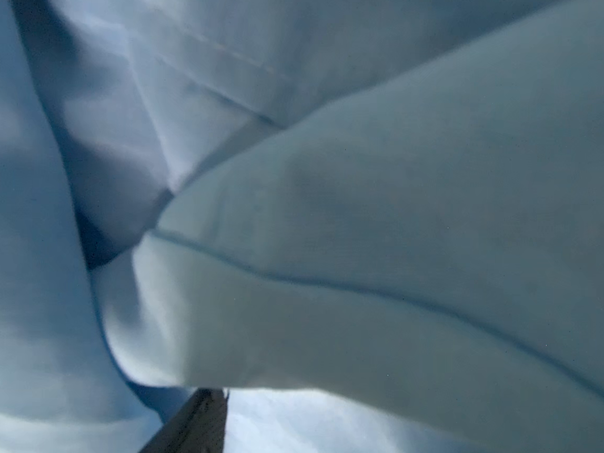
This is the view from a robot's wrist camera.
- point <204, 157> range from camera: 0.09 m
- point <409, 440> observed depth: 0.10 m
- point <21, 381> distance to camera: 0.11 m
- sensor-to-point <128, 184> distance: 0.11 m
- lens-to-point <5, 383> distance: 0.11 m
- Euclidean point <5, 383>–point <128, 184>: 0.06 m
